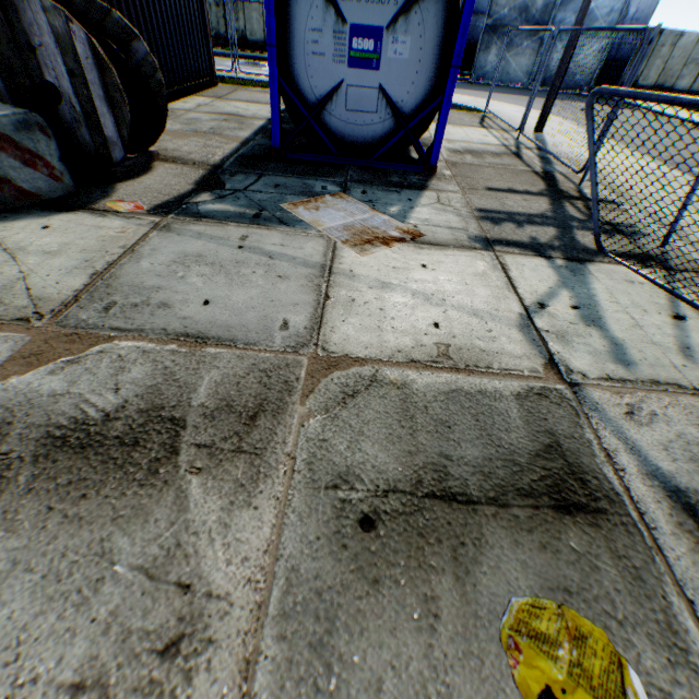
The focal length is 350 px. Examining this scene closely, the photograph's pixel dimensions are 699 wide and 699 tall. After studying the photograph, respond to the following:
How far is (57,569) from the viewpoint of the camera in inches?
58.6

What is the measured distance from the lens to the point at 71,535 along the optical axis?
5.21ft

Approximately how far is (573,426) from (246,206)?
168 inches

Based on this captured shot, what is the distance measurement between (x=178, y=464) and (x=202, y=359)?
31.6 inches

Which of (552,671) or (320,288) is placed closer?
(552,671)

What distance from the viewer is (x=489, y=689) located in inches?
52.2

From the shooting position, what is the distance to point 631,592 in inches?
63.4

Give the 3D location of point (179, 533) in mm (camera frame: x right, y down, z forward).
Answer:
(-793, 859, 1632)

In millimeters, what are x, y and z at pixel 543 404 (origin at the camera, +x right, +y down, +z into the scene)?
(1342, 382, 2420)

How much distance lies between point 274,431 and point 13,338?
6.67ft

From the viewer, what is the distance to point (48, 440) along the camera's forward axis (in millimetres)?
1915

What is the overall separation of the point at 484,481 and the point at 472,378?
31.6 inches

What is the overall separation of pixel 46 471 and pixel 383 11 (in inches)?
260

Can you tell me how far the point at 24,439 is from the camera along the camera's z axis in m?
1.91

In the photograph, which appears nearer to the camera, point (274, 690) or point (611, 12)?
point (274, 690)

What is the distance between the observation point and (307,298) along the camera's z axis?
10.2 ft

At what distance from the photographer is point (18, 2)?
3639 mm

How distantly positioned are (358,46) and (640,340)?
5.49 metres

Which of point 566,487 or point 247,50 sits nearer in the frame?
point 566,487

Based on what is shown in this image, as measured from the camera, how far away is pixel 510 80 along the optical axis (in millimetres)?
23750

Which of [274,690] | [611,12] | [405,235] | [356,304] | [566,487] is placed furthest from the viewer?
[611,12]

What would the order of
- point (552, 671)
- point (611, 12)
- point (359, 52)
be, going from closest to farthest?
point (552, 671), point (359, 52), point (611, 12)

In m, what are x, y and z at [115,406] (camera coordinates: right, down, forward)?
(-1.41, 0.35, 2.11)
